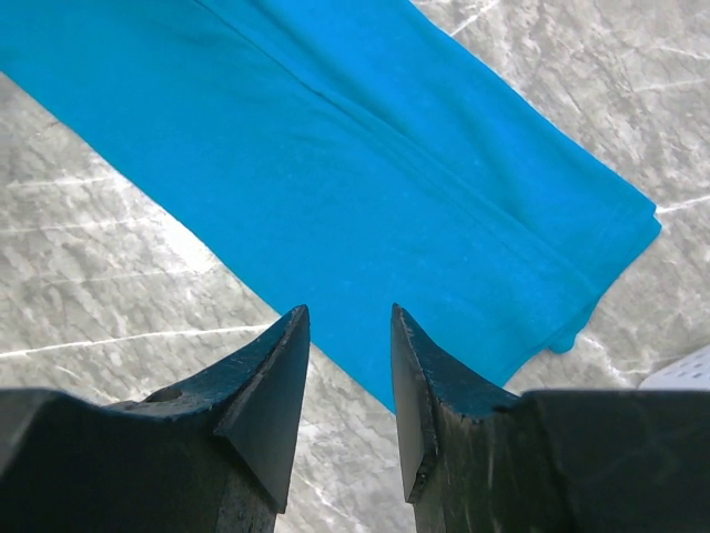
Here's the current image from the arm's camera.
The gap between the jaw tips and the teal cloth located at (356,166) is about 14.6 centimeters.
